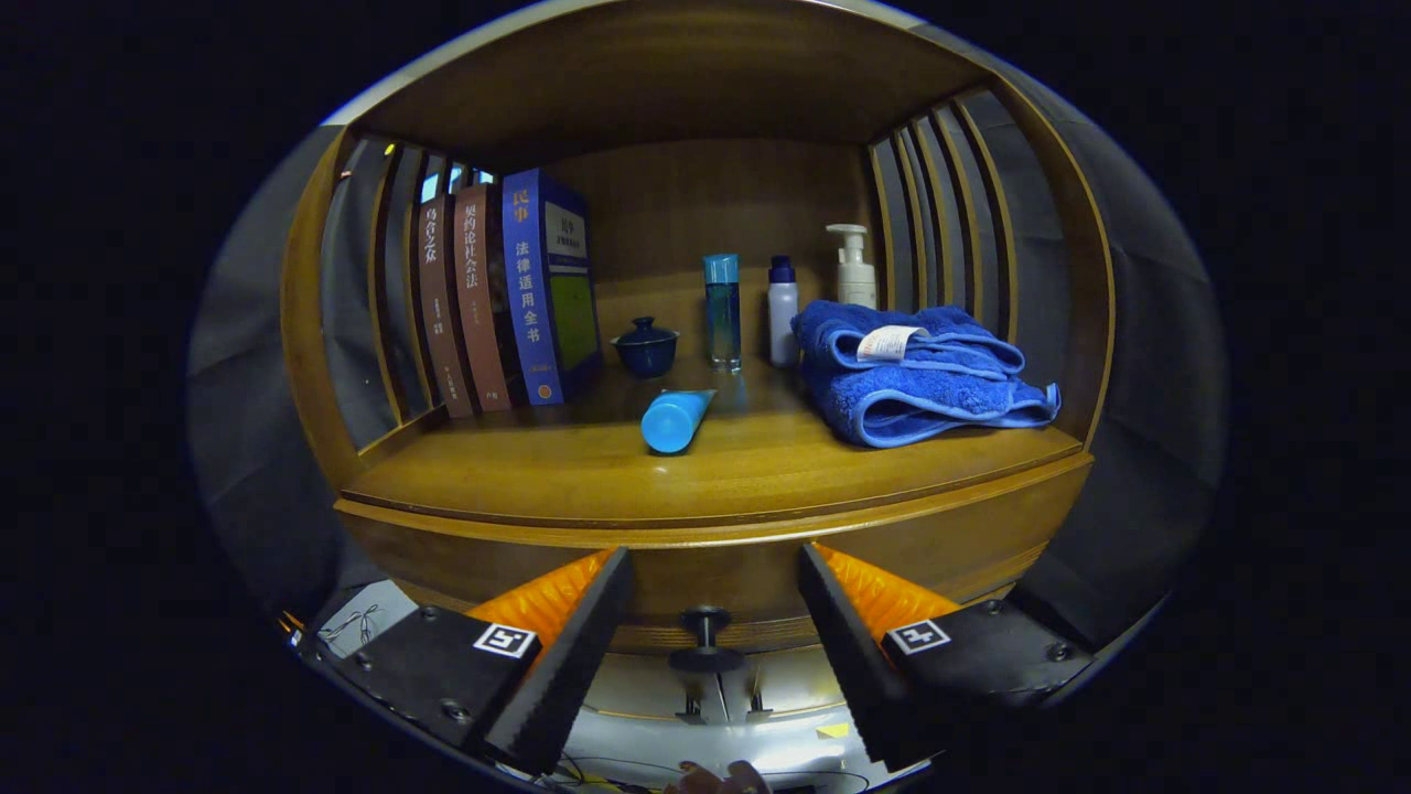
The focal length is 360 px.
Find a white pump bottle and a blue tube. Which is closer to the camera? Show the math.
White pump bottle: pixel (852, 265), depth ≈ 36.4 cm
Blue tube: pixel (675, 419), depth ≈ 21.9 cm
Depths: 21.9 < 36.4
Closer to the camera: blue tube
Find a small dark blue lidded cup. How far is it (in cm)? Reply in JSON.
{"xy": [645, 345], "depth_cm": 37.6}
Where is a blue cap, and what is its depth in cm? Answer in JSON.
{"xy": [782, 311], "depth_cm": 37.8}
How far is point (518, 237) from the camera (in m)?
0.267
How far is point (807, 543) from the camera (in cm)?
13.9
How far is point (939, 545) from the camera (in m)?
0.144
